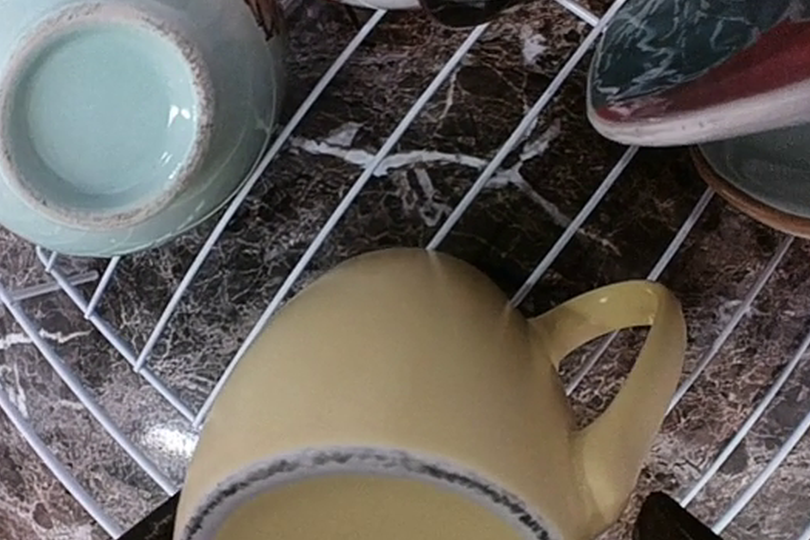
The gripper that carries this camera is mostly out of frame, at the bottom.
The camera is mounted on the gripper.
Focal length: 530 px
Forward gap along the approach axis between gripper tips and the mint bowl at 102,88?
a) 4 centimetres
b) 2 centimetres
Answer:
a) 4 centimetres
Please report the distance between the fingertips and the yellow mug at 405,415.
a) 9 centimetres
b) 4 centimetres
c) 20 centimetres
Answer:
b) 4 centimetres
State the lateral offset of the mint bowl at 102,88 with respect to the gripper tips.
a) left by 7 centimetres
b) right by 7 centimetres
Answer:
a) left by 7 centimetres
